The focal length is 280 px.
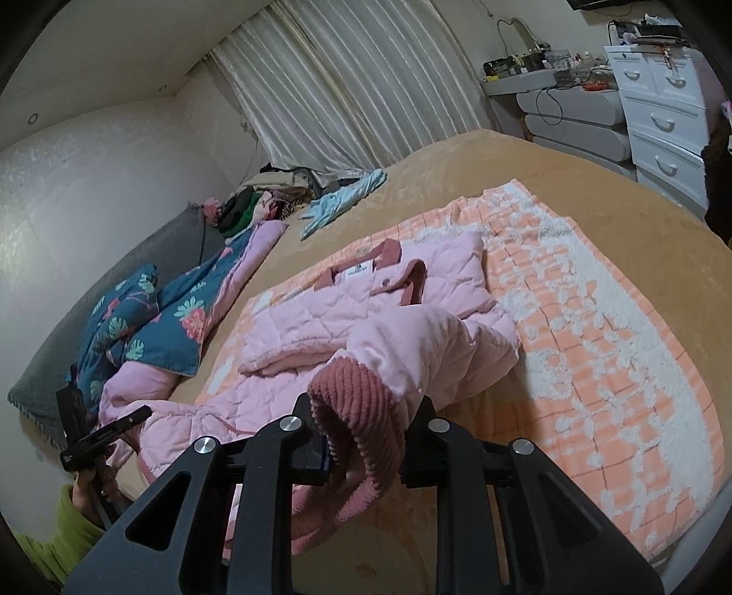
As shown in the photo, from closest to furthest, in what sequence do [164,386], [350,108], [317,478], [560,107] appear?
[317,478]
[164,386]
[560,107]
[350,108]

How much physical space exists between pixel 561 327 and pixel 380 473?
0.32m

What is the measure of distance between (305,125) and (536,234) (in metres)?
2.66

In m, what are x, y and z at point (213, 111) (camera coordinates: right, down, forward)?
(-1.702, -2.141, 2.310)

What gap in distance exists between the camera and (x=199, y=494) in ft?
0.16

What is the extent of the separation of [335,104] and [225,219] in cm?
150.3

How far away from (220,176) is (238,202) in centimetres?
98.1

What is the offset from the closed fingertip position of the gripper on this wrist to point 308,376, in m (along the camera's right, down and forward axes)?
(-0.095, 0.093, 0.325)

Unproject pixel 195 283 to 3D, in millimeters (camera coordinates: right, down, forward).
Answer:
(-830, -82, 1203)

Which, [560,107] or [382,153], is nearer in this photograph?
[560,107]

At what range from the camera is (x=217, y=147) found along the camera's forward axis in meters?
2.58

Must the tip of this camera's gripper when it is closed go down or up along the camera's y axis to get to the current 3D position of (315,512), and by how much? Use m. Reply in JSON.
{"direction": "down", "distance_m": 0.043}

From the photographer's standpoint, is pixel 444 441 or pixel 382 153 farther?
pixel 382 153

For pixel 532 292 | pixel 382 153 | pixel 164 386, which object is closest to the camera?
pixel 532 292

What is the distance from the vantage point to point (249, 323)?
33.47 inches

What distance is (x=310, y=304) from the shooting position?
0.54m

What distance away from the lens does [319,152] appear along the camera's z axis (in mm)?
2534

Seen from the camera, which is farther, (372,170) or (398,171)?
(372,170)

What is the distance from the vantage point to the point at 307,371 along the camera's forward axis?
468mm

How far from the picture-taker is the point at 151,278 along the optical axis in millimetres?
984

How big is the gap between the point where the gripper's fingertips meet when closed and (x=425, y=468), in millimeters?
65

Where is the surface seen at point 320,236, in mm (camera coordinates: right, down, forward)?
(-183, -267, 1155)

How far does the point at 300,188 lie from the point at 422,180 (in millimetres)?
1638

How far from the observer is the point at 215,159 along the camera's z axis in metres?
2.66

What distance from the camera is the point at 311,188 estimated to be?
8.513ft

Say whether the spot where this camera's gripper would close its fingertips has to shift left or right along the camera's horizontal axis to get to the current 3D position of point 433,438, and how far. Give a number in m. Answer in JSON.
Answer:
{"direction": "right", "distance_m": 0.020}

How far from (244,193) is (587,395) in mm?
2543
